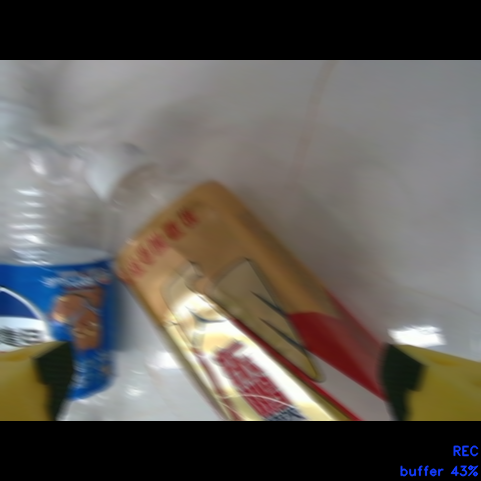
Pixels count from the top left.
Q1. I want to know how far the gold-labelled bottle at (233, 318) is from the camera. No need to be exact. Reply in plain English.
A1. From the viewpoint of this photo, the gold-labelled bottle at (233, 318) is 12 cm away.

